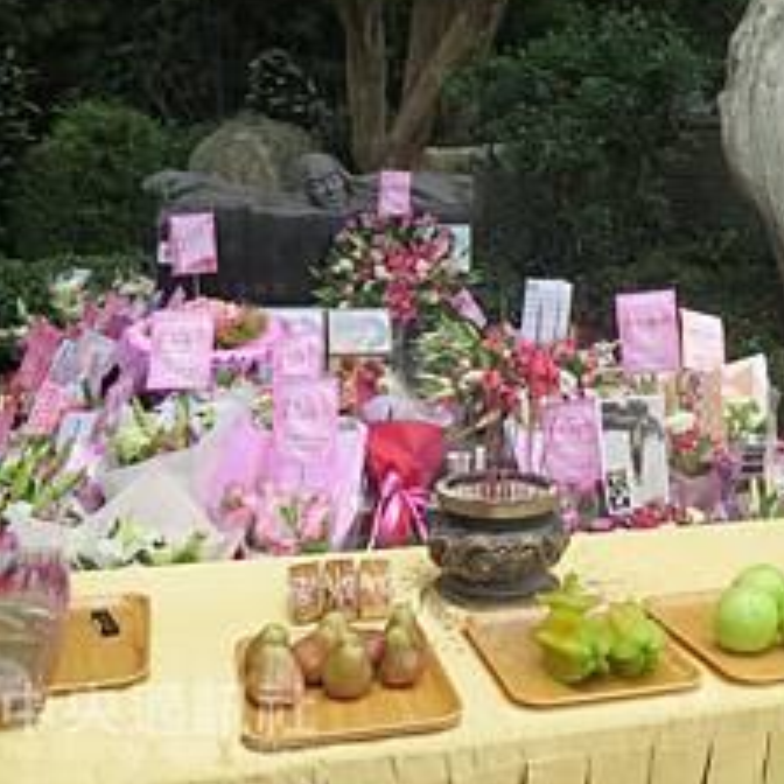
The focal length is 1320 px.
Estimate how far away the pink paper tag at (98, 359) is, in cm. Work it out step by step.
Opposite edges: (97, 332), (97, 388)
Actual size ≈ 15.3 cm
Size in the image = 388 - 332 = 56 px
Depth = focal length * actual size / size in the image = 1320 * 15.3 / 56 = 360.6 cm
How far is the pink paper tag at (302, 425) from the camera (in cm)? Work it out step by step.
Opposite edges: (305, 377), (305, 463)
Actual size ≈ 18.8 cm
Size in the image = 463 - 377 = 86 px
Depth = focal length * actual size / size in the image = 1320 * 18.8 / 86 = 288.6 cm
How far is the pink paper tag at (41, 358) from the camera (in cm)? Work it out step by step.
Opposite edges: (50, 321), (21, 387)
Actual size ≈ 20.7 cm
Size in the image = sqrt((50 - 21)^2 + (387 - 321)^2) = 72 px
Depth = focal length * actual size / size in the image = 1320 * 20.7 / 72 = 379.5 cm
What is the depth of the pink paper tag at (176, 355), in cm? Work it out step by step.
Opposite edges: (179, 310), (179, 391)
Actual size ≈ 21.0 cm
Size in the image = 391 - 310 = 81 px
Depth = focal length * actual size / size in the image = 1320 * 21.0 / 81 = 342.2 cm
